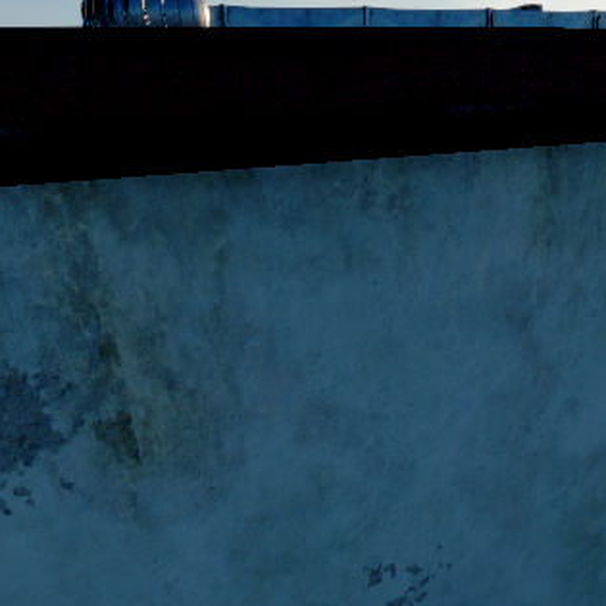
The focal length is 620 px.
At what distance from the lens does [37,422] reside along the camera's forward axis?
145cm

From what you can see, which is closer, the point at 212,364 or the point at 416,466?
the point at 212,364

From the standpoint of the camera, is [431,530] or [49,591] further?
[431,530]

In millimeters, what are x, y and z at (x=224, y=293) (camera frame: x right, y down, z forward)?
(-191, -13, 1538)

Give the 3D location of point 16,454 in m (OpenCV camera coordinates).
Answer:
(-0.68, 0.37, 1.45)

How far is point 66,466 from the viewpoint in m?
1.49

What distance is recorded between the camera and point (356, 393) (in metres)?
1.72

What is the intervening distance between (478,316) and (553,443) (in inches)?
23.7

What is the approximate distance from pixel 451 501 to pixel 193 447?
892mm

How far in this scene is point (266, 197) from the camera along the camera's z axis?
1526mm

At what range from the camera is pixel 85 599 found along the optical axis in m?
1.58

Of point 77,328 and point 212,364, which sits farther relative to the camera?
point 212,364

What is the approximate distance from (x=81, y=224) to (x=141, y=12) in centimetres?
208

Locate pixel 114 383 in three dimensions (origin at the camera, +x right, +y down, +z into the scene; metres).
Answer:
(-0.45, 0.20, 1.49)

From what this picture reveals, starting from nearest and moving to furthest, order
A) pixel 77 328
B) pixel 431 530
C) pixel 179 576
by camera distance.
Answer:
pixel 77 328
pixel 179 576
pixel 431 530

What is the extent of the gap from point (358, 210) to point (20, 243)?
0.78m

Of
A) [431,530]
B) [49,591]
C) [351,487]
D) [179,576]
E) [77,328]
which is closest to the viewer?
[77,328]

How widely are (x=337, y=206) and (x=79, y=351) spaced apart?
2.32 ft

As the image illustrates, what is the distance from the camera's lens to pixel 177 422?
5.14 ft

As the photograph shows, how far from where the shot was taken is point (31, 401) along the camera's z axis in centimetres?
144

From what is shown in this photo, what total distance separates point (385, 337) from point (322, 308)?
214 millimetres

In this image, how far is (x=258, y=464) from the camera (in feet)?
5.47

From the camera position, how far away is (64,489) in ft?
4.93
